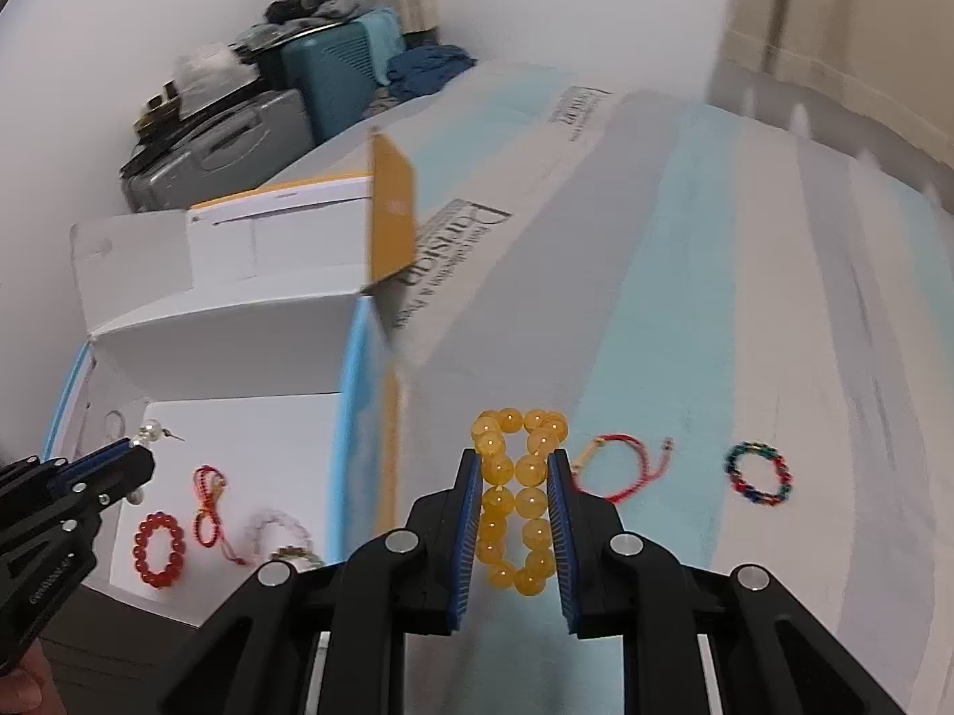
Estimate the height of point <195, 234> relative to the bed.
76 mm.

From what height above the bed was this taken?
313 mm.

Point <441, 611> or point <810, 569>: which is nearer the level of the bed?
Point <810, 569>.

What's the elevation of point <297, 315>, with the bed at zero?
107 mm.

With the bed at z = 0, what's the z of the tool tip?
189 mm.

